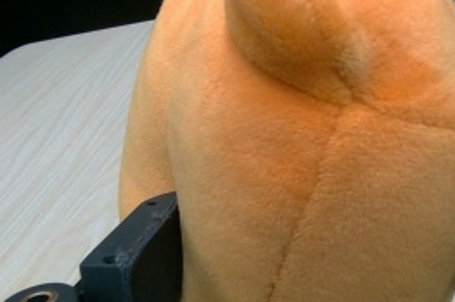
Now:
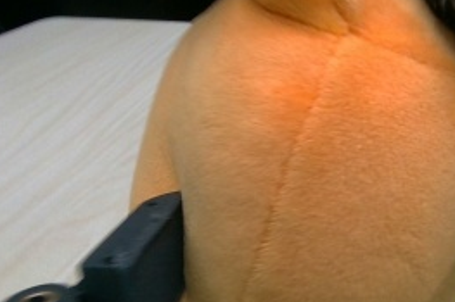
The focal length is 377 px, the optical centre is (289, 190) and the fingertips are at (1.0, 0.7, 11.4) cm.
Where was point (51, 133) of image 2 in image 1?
[40, 155]
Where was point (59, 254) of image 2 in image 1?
[66, 260]
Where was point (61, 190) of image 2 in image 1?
[58, 204]
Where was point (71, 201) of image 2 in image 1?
[69, 211]
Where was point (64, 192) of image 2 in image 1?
[61, 205]
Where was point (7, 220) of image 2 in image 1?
[17, 239]
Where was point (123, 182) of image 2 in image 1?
[111, 184]
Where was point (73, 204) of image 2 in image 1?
[71, 214]
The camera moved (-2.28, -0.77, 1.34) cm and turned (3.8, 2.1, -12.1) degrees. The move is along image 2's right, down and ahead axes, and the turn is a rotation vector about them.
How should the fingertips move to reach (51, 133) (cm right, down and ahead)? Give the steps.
In image 1: (40, 155)
Lens distortion: small
With the camera's turn undone = (40, 155) rotated by (-3.8, -2.1, 12.1) degrees = (33, 126)
Disparity in x = 33 − 51 = -18 px
Pixels from centre = 33 − 289 = -256 px
Depth = (focal length × move right − pixels from centre × move ahead) ÷ disparity = (377 × (-2.28) − (-256) × 1.34) ÷ (-18) = (-859.56 − (-343.04)) ÷ (-18) = -516.52 ÷ (-18) = 28.7 cm
Right of the camera ≈ -18.3 cm
Down from the camera ≈ -4.3 cm
From the fingertips = (right, down, depth) − fingertips = (-18.3, -4.3, 28.7) − (1.0, 0.7, 11.4) = (-19.3, -5.0, 17.3) cm
If I closed now, would that point be between the fingertips? no
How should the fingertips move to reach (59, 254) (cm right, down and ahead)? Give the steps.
In image 1: (66, 260)
Lens distortion: small
With the camera's turn undone = (66, 260) rotated by (-3.8, -2.1, 12.1) degrees = (32, 236)
Disparity in x = 32 − 59 = -27 px
Pixels from centre = 32 − 289 = -257 px
Depth = (focal length × move right − pixels from centre × move ahead) ÷ disparity = (377 × (-2.28) − (-257) × 1.34) ÷ (-27) = (-859.56 − (-344.38)) ÷ (-27) = -515.18 ÷ (-27) = 19.1 cm
Right of the camera = (x − centre x) × depth ÷ focal length = (59 − 289) × 19.1 ÷ 377 = -11.7 cm
Down from the camera = (y − centre y) × depth ÷ focal length = (254 − 190) × 19.1 ÷ 377 = 3.2 cm
From the fingertips = (right, down, depth) − fingertips = (-11.7, 3.2, 19.1) − (1.0, 0.7, 11.4) = (-12.7, 2.5, 7.7) cm
If I closed now, would that point be between the fingertips? no
